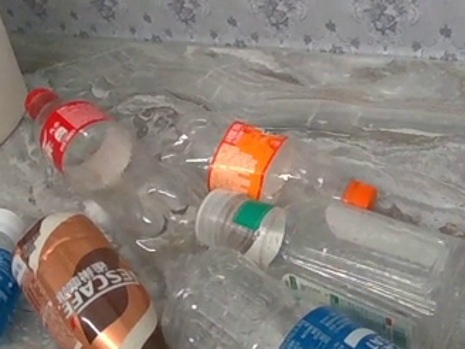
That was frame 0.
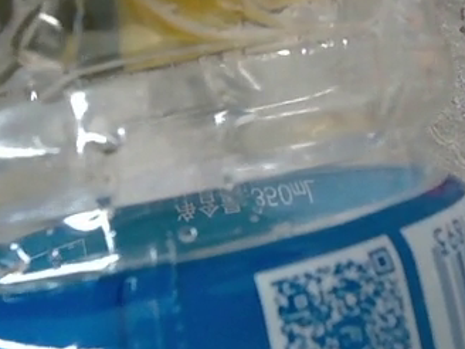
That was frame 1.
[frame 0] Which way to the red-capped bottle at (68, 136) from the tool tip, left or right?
left
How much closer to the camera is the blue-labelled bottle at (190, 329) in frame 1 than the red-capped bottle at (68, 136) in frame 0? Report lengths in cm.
38.2 centimetres
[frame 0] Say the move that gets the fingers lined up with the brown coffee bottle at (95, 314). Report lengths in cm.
left: 7.5 centimetres; down: 16.0 centimetres
